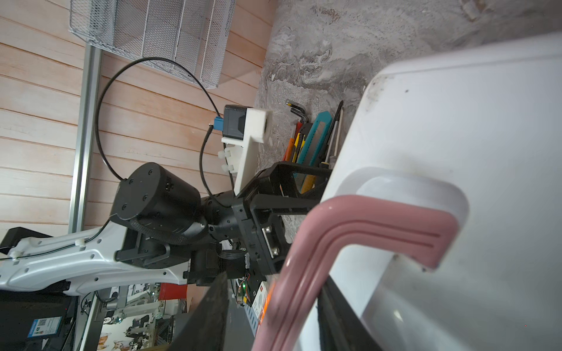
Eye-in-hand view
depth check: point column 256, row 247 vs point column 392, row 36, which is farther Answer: point column 392, row 36
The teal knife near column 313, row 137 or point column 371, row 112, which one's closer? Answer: point column 371, row 112
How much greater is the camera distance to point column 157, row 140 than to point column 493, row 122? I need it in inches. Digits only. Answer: 22.4
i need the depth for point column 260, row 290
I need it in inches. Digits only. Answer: 15.9
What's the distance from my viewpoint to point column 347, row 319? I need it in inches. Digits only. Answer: 2.6
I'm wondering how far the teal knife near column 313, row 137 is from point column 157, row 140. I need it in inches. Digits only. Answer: 20.9
